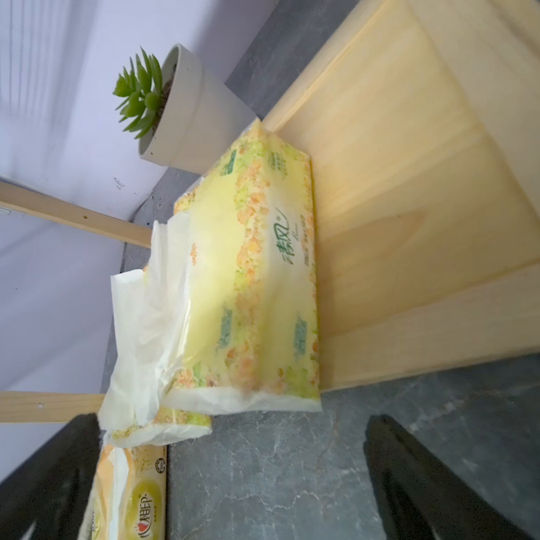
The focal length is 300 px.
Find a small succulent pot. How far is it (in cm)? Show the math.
Pixel: (207, 117)
Edges: (145, 159), (217, 79)
Apparent size = √((217 − 145)² + (159 − 79)²) = 108 px
Physical size ≈ 8.7 cm
Depth = focal length × physical size ÷ apparent size = 300 × 8.7 ÷ 108 = 24.2 cm
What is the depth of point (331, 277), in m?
0.15
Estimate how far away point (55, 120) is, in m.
0.48
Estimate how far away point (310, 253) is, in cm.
14.9
